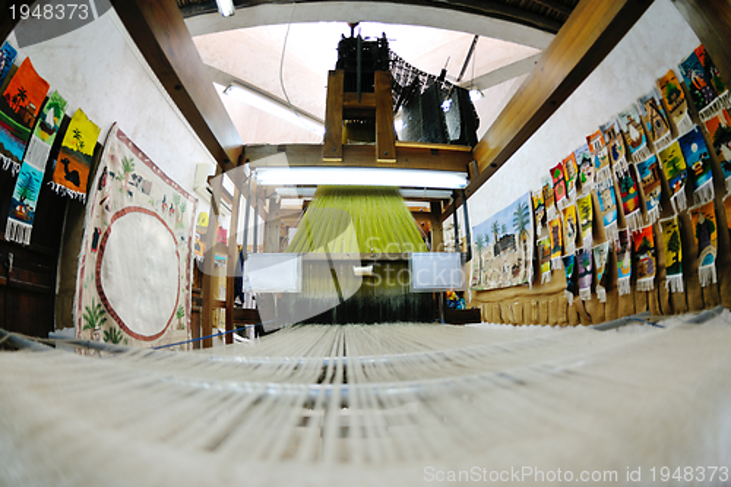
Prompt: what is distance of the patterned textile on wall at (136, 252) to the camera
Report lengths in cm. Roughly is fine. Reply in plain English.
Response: The camera sees the patterned textile on wall at (136, 252) at a depth of 319 cm.

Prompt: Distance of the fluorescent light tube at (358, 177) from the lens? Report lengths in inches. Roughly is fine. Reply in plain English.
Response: Along the camera's viewing axis, the fluorescent light tube at (358, 177) is 85 in out.

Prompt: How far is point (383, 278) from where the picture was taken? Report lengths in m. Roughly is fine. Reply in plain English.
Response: Point (383, 278) lies at roughly 2.54 m from the camera.

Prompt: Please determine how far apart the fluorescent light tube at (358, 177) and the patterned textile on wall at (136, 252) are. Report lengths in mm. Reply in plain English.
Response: Taking depth into account, the fluorescent light tube at (358, 177) and the patterned textile on wall at (136, 252) are 2172 mm apart.

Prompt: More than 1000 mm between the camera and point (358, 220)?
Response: yes

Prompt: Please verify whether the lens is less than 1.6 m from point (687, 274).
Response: no

